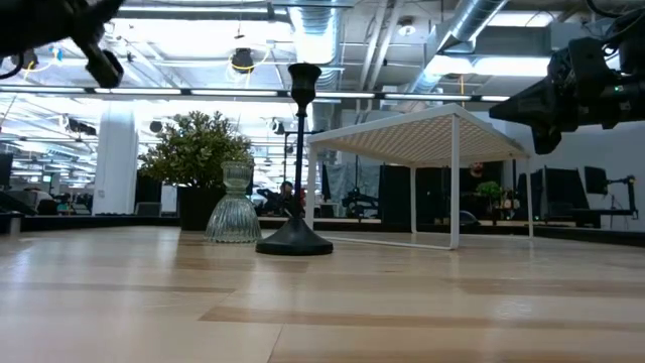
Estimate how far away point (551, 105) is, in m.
0.405
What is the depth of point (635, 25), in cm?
40.1
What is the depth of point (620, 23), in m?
0.419
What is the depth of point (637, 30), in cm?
39.9
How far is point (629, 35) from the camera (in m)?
0.406
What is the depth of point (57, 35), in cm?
35.7
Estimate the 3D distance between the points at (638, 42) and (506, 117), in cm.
16.3
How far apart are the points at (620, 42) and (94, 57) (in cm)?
66.1
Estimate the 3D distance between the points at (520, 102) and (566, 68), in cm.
7.4
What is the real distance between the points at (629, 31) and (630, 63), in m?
0.038
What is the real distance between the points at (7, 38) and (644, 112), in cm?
72.0
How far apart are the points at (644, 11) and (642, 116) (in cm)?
12.6
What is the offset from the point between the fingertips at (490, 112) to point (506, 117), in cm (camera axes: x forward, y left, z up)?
-1.4, -1.5, -1.0
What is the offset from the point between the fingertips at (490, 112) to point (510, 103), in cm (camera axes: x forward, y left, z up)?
-1.6, -1.9, 0.9
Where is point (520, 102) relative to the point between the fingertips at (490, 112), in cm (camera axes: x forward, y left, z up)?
-2.3, -2.9, 0.9
